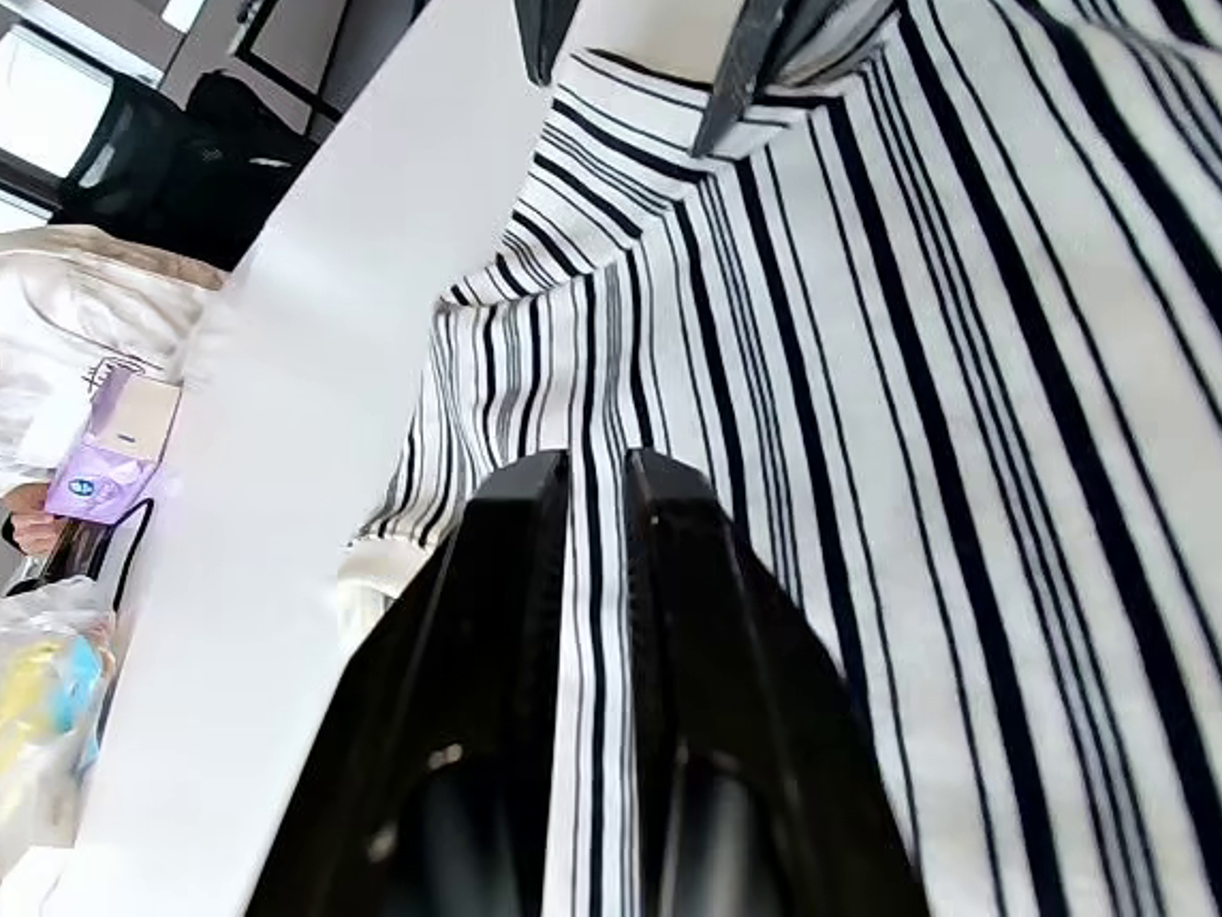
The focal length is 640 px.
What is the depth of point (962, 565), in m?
0.104
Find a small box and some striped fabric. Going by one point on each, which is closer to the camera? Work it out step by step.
Small box: at (110, 467), depth ≈ 59.8 cm
Striped fabric: at (960, 319), depth ≈ 11.7 cm
Comparison: 11.7 < 59.8
Closer to the camera: striped fabric
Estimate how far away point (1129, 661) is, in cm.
8.4
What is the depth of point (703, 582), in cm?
6.6
